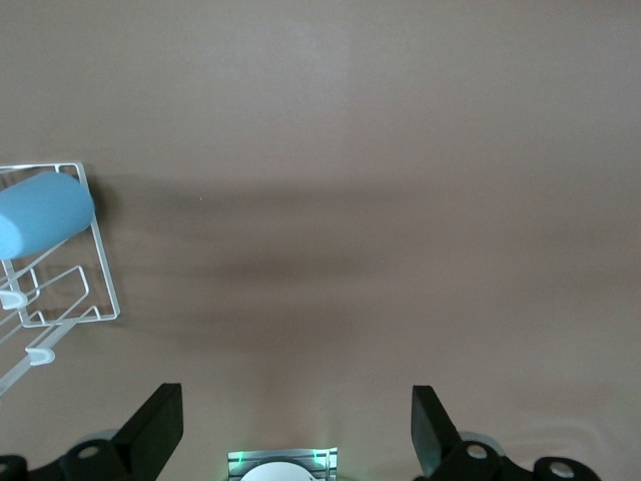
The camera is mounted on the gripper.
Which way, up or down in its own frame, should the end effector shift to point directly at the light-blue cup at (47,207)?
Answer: Up.
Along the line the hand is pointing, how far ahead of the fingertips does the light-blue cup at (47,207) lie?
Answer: Approximately 0.272 metres.
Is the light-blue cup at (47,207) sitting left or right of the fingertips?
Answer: Left.
